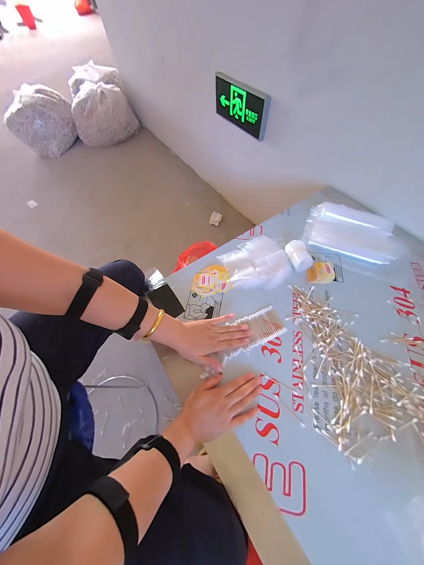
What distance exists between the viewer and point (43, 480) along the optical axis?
24.9 centimetres

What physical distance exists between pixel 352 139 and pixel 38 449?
146.5 centimetres

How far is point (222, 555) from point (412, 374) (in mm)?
472

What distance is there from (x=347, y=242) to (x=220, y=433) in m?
0.592

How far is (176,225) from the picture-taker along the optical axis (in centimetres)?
205.1

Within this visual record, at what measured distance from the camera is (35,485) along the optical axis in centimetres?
23.8

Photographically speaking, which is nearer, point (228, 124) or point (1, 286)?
point (1, 286)

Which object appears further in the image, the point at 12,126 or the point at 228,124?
the point at 12,126

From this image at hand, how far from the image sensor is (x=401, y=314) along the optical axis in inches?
19.13

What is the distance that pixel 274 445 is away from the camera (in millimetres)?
374

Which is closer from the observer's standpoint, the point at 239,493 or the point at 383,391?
the point at 239,493

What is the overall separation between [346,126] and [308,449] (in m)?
1.224

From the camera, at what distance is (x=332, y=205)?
0.611m

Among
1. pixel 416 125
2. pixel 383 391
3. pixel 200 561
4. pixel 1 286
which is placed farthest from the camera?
pixel 416 125

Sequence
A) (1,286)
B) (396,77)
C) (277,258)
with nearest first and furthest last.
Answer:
1. (1,286)
2. (277,258)
3. (396,77)

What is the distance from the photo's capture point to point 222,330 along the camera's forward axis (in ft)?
1.518

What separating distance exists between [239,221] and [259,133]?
1.953ft

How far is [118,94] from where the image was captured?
5.277 ft

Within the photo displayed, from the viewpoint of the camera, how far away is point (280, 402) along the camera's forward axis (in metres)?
0.406

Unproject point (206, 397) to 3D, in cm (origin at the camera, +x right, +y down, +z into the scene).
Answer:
(-1.1, 22.9, 39.1)

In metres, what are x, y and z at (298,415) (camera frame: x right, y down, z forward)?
(0.173, 0.265, 0.392)

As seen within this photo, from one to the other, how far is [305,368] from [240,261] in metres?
0.307

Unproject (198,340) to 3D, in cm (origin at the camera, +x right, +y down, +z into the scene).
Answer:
(-2.9, 12.7, 42.7)
